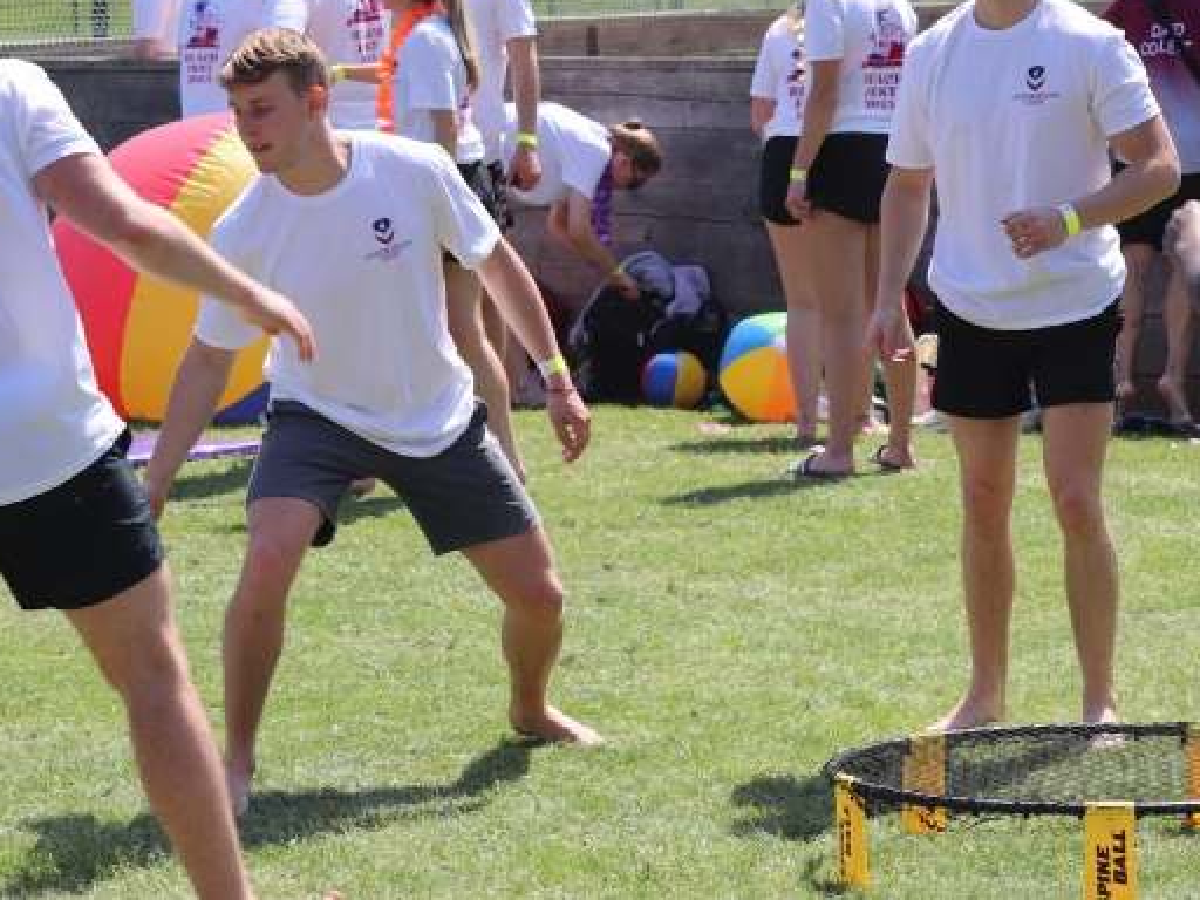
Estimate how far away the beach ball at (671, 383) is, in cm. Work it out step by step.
Opposite edges: (641, 380), (709, 380)
Real span ≈ 27.9 cm
Span in the image = 709 - 641 = 68 px
Focal length ≈ 3110 px
Distance = focal length × real span / span in the image = 3110 × 27.9 / 68 = 1276.0 cm
